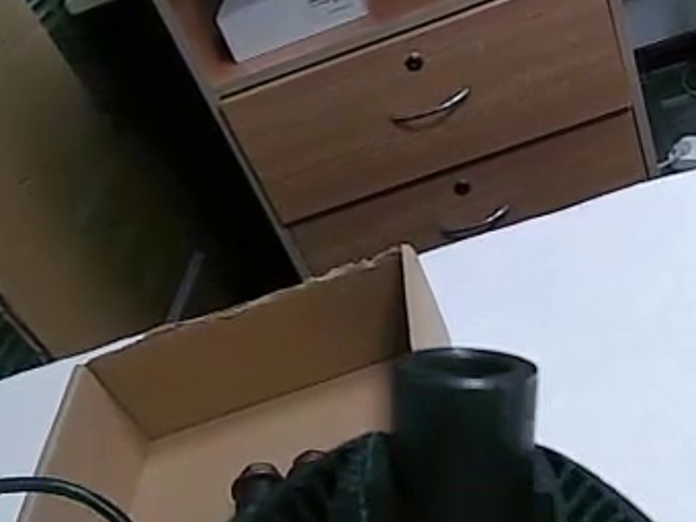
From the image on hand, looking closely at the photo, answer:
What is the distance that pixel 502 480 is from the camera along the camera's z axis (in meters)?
0.115

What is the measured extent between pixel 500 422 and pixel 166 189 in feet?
4.030

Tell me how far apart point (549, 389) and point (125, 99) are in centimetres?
105.4

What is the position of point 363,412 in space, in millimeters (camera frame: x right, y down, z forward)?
(6, 59, 358)

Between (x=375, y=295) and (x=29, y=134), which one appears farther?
(x=29, y=134)

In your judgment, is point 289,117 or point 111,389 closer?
point 111,389

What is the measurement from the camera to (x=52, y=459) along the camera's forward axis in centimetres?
33.7

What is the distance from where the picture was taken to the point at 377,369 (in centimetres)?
37.5

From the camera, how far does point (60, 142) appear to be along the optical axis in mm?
1117

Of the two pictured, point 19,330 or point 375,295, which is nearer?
point 375,295

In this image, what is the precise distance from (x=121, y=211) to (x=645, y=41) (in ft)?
2.878

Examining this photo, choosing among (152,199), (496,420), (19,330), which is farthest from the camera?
(152,199)

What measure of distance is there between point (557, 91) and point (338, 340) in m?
0.663

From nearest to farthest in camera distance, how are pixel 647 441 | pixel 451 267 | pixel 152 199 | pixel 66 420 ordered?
1. pixel 647 441
2. pixel 66 420
3. pixel 451 267
4. pixel 152 199

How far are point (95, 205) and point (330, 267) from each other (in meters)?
0.287

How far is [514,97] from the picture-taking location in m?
0.970

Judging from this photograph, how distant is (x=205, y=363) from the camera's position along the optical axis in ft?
1.246

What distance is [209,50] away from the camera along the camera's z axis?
3.287 ft

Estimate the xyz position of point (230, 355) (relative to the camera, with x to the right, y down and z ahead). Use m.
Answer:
(-0.047, 0.038, 0.377)

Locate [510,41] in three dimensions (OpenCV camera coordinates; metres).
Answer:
(0.165, -0.222, 0.941)

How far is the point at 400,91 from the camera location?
38.52 inches

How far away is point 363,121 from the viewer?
3.267 ft

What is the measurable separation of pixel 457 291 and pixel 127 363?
13.8cm
